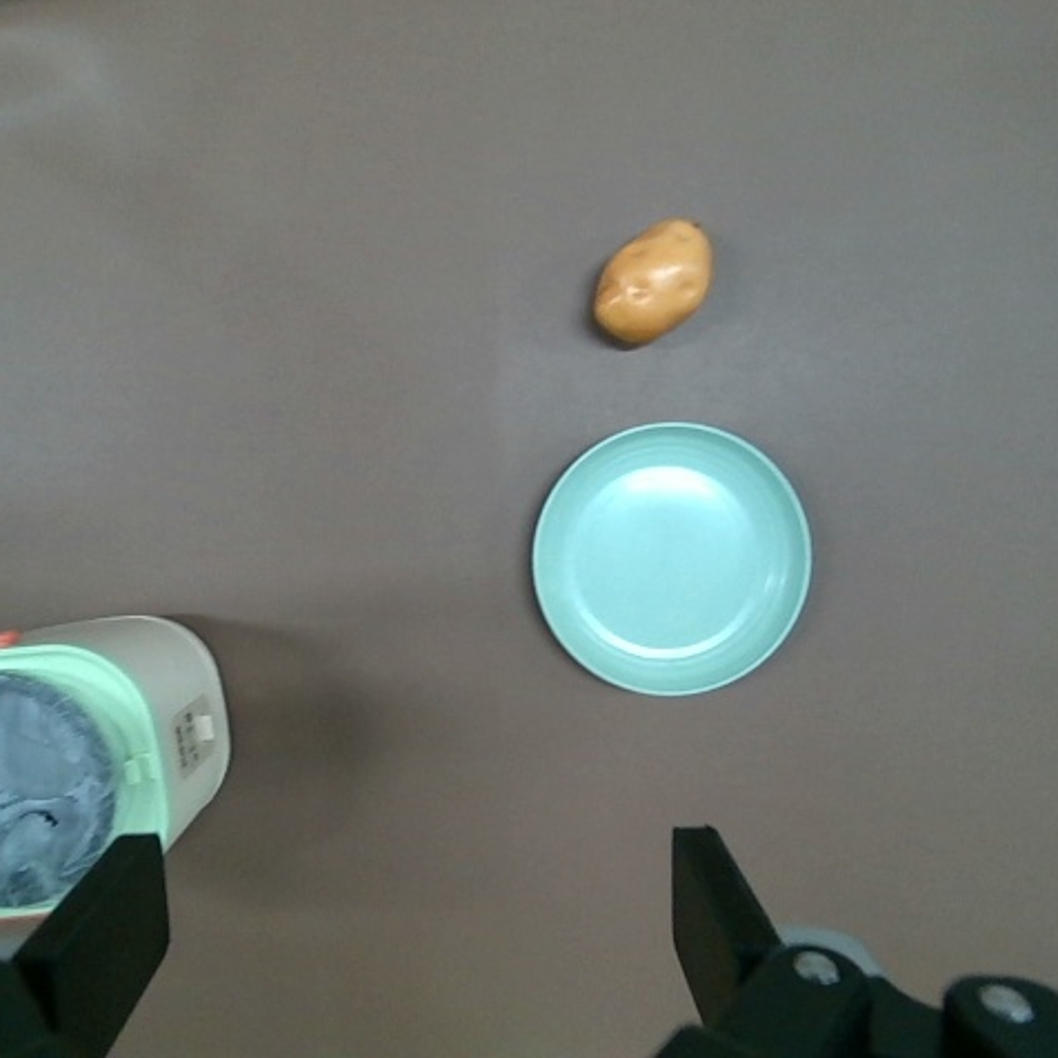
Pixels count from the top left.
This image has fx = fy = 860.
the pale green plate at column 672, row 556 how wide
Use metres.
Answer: Around 0.204 m.
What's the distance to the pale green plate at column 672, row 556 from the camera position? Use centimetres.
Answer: Around 63.1 cm.
